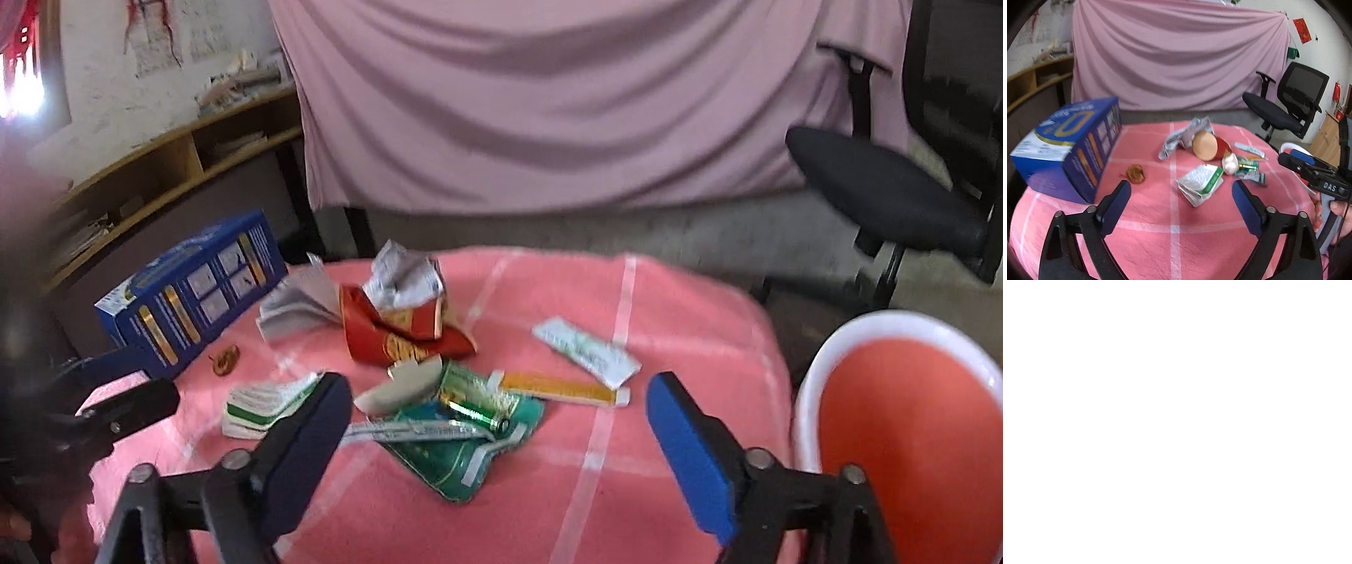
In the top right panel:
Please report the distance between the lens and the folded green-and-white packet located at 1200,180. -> 17.6 cm.
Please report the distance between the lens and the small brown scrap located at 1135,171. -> 17.8 cm.
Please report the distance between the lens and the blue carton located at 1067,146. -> 9.4 cm.
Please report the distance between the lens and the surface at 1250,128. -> 130.8 cm.
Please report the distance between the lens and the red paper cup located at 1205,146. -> 22.0 cm.
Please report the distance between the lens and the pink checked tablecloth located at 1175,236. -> 11.4 cm.
